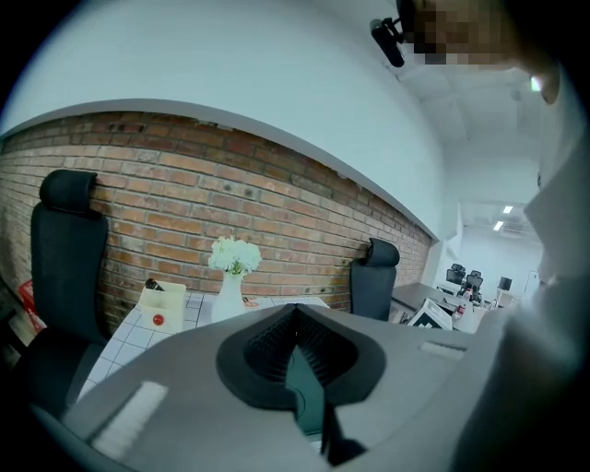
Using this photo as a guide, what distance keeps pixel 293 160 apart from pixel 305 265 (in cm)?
50.6

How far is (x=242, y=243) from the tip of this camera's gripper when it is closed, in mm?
302

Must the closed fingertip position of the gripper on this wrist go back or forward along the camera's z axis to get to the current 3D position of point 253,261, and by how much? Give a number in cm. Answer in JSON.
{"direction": "forward", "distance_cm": 23.9}

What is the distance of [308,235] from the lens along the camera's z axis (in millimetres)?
671

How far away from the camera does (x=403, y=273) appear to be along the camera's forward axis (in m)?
1.212

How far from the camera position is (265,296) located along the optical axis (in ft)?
2.039

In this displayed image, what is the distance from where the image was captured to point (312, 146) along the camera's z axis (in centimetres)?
47.5

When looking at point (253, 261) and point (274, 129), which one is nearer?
point (253, 261)

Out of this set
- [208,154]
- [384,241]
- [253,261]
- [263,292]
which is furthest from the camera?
[384,241]

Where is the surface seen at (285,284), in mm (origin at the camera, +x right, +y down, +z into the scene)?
(-40, 242, 656)

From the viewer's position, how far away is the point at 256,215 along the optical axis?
0.559 m

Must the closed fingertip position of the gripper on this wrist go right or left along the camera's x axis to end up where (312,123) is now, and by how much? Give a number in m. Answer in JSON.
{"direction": "right", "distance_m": 0.067}

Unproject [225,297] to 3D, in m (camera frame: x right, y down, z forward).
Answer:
(-0.189, 0.174, 0.345)

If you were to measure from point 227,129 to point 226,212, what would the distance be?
0.342 meters

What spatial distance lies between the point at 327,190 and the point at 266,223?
35.4 cm

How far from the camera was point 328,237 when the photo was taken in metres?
0.723

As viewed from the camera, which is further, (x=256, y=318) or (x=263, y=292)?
(x=263, y=292)

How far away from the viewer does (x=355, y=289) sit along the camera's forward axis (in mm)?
701

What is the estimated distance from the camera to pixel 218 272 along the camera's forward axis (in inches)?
20.60

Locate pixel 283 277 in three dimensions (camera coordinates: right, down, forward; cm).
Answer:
(-4.8, 20.6, 64.7)

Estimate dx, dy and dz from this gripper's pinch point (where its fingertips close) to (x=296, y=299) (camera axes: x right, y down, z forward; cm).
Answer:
(0.7, 27.3, 55.9)

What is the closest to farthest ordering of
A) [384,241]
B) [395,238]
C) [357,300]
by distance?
[357,300]
[384,241]
[395,238]

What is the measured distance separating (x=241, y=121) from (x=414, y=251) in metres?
1.859

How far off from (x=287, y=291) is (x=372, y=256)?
505 mm

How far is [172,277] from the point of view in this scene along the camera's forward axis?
0.447 m

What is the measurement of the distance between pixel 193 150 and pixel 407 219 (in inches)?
63.46
